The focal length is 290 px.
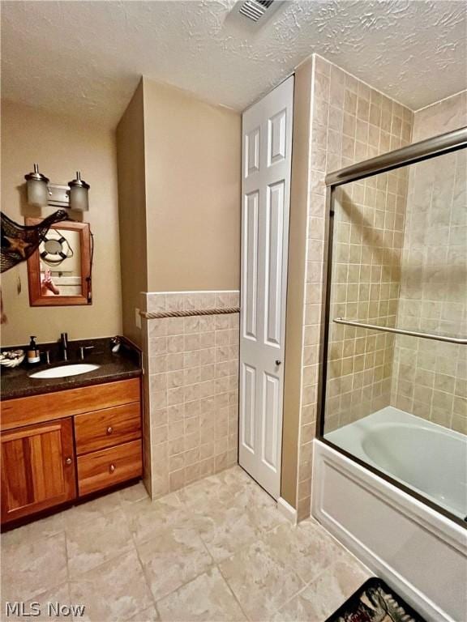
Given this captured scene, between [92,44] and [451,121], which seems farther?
[451,121]

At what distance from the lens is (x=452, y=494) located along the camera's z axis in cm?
170

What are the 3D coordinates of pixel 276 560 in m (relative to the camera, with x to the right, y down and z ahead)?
(0.22, 1.28, 1.47)

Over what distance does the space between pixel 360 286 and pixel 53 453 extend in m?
2.13

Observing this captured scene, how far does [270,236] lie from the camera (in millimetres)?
1750

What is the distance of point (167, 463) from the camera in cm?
187

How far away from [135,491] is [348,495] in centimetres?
135

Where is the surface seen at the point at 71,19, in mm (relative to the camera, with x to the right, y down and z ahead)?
(-686, -1236, 1218)

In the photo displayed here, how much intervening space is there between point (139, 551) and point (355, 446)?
4.26 ft

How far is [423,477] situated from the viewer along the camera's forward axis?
5.86ft

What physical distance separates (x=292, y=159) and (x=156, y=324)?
1.22m

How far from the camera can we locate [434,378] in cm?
199

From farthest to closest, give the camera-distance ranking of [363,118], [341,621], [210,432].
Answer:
1. [210,432]
2. [363,118]
3. [341,621]

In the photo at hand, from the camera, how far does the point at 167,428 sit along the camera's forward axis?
1849 millimetres

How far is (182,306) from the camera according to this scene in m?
1.82

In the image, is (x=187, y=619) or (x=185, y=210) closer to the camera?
(x=187, y=619)

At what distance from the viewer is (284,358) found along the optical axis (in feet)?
5.60

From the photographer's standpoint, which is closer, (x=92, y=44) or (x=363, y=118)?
(x=92, y=44)

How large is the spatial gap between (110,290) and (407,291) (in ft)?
7.38

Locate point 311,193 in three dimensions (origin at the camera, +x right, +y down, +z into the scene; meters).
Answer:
(0.41, -0.62, 1.51)

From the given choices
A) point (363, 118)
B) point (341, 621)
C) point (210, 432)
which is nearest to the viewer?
point (341, 621)

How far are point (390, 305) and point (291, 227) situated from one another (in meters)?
1.04

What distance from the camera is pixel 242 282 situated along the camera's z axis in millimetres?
2008
